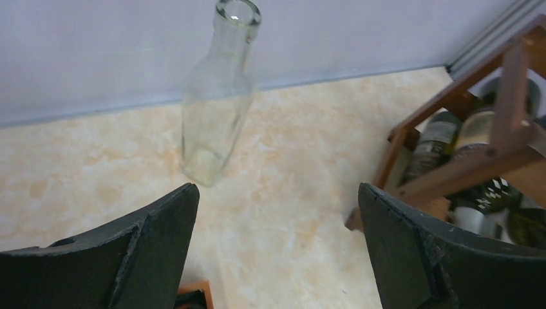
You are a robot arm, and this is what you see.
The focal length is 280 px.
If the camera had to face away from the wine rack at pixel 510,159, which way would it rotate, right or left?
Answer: left
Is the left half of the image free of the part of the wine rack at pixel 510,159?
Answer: yes
